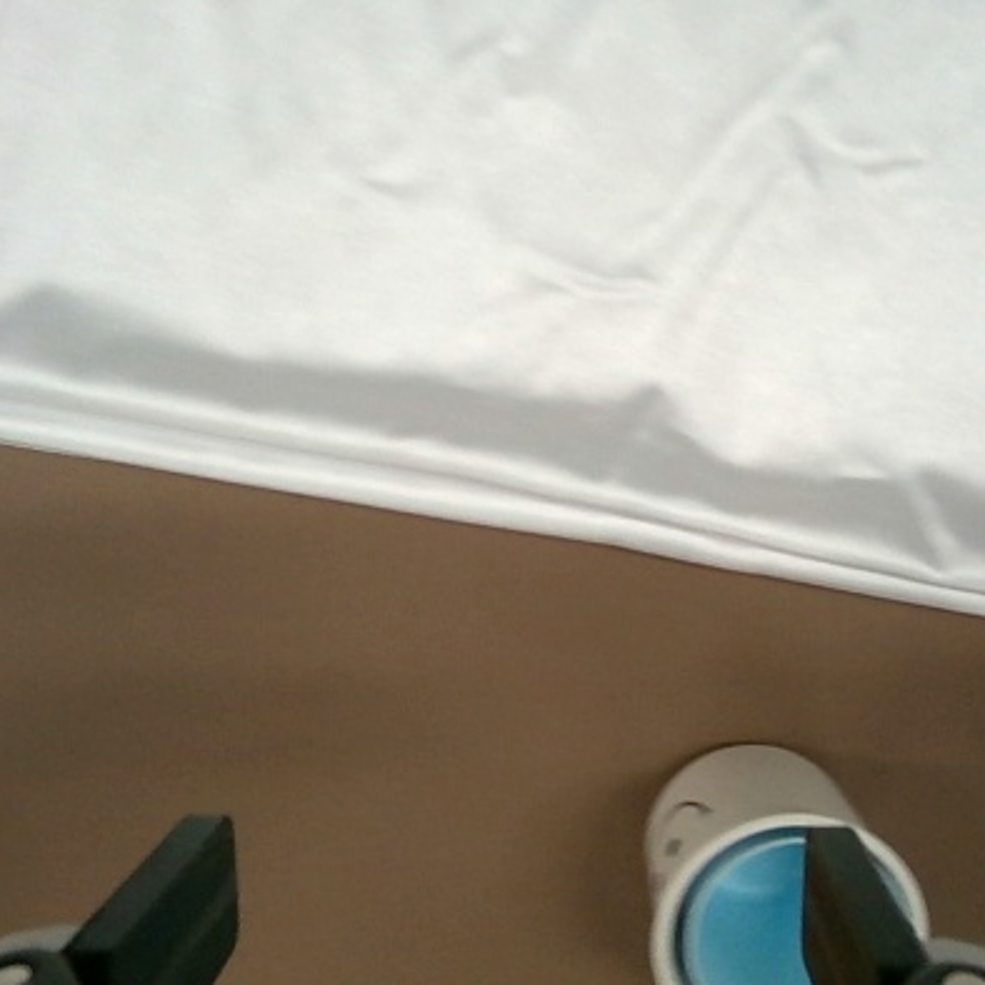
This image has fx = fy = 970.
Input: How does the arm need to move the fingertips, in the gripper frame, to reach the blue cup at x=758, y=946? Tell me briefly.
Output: Travel 7.1 cm right, 10.7 cm down and 16.3 cm forward.
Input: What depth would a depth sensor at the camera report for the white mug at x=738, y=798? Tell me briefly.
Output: Looks like 35.9 cm.
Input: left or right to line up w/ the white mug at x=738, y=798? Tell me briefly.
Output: Right, that's it.
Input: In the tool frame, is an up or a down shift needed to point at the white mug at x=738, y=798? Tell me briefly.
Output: Move down.
